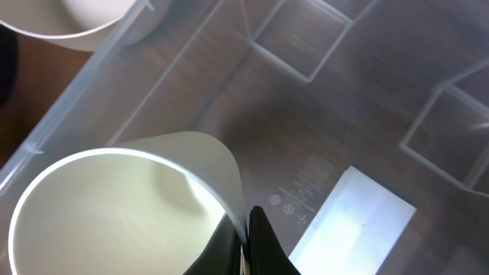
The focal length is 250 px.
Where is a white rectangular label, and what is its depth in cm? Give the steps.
Pixel: (358, 217)
Edges: (317, 213), (385, 258)
Apparent size = √((385 - 317)² + (258 - 213)²) = 82 px
Real size ≈ 7.2 cm
Distance = focal length × real size / apparent size = 250 × 7.2 / 82 = 22.0 cm
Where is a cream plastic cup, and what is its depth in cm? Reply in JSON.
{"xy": [114, 206], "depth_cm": 12.5}
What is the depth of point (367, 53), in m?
0.241
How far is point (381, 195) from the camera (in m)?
0.226
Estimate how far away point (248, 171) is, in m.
0.233
